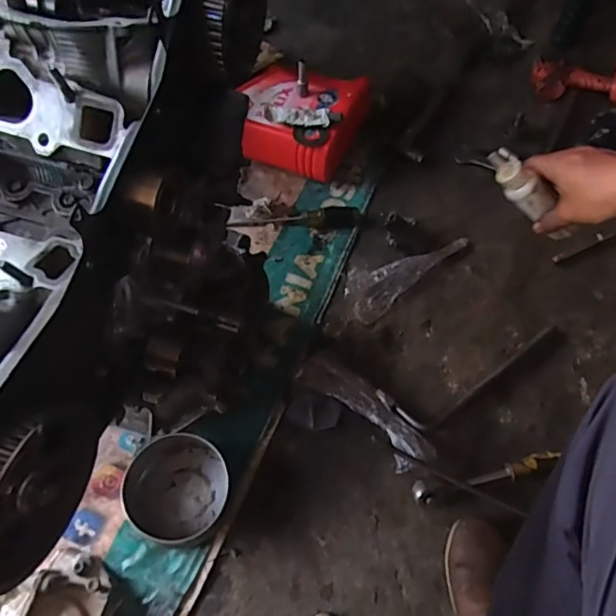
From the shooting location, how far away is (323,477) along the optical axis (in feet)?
2.534

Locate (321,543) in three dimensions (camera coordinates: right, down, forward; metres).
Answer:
(0.019, 0.332, 0.727)

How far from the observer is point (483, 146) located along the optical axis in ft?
3.578

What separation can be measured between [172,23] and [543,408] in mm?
754

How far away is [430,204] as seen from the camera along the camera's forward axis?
100.6 centimetres

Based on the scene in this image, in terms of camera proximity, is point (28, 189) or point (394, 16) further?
point (394, 16)

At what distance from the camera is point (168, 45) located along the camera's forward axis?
1.290 feet

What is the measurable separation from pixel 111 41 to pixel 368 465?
2.056ft

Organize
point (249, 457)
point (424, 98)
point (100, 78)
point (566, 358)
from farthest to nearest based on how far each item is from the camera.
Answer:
point (424, 98) → point (566, 358) → point (249, 457) → point (100, 78)

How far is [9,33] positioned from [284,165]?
631mm

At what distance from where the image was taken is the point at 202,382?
28.17 inches

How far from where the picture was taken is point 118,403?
500mm

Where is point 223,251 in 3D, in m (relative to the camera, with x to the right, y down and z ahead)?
(-0.118, -0.079, 0.718)

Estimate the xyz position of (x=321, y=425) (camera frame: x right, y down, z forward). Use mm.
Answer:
(21, 184, 806)

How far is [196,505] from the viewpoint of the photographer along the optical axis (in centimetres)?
74.1

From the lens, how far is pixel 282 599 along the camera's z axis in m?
0.687

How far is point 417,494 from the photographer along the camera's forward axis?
73.4cm

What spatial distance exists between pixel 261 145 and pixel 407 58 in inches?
18.43

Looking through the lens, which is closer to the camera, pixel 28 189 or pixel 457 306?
pixel 28 189

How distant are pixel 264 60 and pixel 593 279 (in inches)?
30.26

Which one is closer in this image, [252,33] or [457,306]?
[252,33]

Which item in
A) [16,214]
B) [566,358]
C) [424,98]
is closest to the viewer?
[16,214]

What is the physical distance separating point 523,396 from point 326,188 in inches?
20.74
